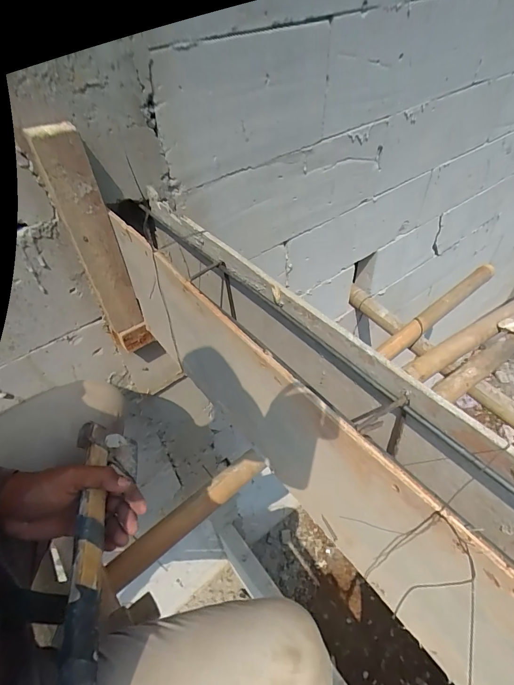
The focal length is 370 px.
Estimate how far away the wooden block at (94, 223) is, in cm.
60.4
